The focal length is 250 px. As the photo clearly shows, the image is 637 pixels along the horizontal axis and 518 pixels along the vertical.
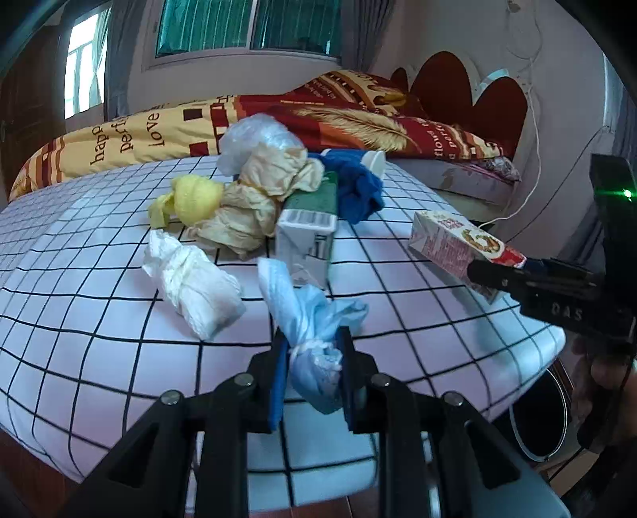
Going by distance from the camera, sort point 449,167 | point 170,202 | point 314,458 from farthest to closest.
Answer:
point 449,167 > point 170,202 > point 314,458

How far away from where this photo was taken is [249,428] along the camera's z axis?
0.200 ft

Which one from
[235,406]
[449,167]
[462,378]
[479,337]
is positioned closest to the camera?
[235,406]

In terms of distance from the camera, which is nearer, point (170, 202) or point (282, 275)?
point (282, 275)

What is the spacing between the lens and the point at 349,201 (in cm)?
25.8

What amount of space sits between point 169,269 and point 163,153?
0.47 metres

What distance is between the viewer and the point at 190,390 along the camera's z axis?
0.11 metres

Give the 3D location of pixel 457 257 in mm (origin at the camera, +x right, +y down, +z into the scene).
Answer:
(123, -13, 180)

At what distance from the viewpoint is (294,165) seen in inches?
7.26

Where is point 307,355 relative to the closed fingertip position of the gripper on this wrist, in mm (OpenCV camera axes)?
(-2, -2, -37)

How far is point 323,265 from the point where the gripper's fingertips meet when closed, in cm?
5.5

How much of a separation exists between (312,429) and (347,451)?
0.02 m

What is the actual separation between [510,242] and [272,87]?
187.5 cm

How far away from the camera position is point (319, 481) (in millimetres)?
88

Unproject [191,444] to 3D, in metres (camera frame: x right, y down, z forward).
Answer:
(-0.037, 0.053, 0.054)

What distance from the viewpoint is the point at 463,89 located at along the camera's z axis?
839mm

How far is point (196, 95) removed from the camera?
1.35 metres

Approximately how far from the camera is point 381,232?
0.26 meters

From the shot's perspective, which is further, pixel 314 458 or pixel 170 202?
pixel 170 202

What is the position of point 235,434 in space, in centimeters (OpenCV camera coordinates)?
(-1.9, 4.1, 4.9)

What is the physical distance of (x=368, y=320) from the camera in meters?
0.17

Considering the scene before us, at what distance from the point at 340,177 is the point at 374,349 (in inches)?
7.36

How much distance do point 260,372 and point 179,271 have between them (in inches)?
3.58

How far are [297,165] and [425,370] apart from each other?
18.0 cm

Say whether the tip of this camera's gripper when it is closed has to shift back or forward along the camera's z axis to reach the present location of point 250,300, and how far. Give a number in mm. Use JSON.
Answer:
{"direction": "forward", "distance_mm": 39}

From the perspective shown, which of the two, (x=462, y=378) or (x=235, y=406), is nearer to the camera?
(x=235, y=406)

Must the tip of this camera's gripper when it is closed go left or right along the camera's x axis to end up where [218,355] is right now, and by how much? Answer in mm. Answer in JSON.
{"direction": "left", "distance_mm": 56}
